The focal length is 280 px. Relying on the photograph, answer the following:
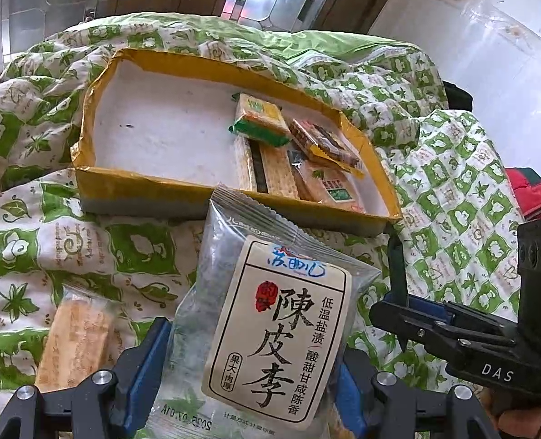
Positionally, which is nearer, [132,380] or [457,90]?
[132,380]

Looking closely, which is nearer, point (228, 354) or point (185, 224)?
point (228, 354)

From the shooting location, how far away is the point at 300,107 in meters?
0.347

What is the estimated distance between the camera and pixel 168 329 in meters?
0.098

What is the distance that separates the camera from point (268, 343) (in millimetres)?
85

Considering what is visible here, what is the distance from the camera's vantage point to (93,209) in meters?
0.157

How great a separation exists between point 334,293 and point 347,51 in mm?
575

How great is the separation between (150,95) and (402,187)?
33.4 centimetres

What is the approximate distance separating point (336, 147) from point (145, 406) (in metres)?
0.277

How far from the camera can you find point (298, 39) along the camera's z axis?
0.528 meters

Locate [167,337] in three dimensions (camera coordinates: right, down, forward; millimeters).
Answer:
(-40, 45, 96)

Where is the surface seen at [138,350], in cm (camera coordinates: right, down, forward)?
(-4.5, 4.5, 8.1)

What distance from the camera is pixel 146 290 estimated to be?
0.502ft

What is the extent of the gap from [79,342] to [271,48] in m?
0.602

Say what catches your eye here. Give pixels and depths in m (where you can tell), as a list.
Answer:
- clear plum snack packet (270, 327)
- yellow tray (138, 190): 0.148 m

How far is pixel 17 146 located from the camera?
147 mm

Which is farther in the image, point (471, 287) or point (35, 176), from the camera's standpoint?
point (471, 287)

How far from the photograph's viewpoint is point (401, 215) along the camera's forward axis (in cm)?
27.1
